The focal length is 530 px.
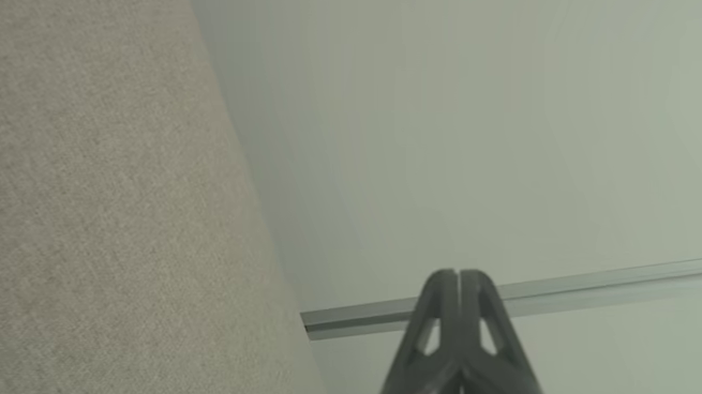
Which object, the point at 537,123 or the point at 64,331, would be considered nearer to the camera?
the point at 64,331

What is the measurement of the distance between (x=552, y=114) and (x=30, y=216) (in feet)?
1.38

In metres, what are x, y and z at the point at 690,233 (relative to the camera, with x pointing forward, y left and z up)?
(0.508, -0.360, -0.040)

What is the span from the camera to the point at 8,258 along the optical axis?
20.4 centimetres

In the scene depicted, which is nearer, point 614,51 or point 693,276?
point 614,51

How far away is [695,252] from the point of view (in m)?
0.52

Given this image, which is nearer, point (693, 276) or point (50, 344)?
point (50, 344)

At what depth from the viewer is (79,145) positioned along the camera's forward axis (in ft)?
0.80

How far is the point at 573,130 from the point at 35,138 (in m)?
0.43

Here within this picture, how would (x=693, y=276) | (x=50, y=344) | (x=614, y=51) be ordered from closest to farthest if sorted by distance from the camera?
(x=50, y=344), (x=614, y=51), (x=693, y=276)

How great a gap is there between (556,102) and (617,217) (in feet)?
0.48

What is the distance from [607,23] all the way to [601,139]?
0.11 meters

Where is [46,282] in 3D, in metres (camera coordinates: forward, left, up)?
(0.217, 0.109, -0.032)

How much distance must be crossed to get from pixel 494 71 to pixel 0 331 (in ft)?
1.35

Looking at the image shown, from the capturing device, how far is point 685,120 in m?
0.46

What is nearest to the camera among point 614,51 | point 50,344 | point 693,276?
point 50,344

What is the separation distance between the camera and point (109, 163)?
26.0 cm

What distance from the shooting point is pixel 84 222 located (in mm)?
240

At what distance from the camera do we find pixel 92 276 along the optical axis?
23.9 centimetres

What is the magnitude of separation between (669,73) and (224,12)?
423 mm

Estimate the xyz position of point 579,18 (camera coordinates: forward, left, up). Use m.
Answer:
(0.447, -0.201, 0.160)

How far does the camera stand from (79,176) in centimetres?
24.2

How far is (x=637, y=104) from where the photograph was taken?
0.47 meters
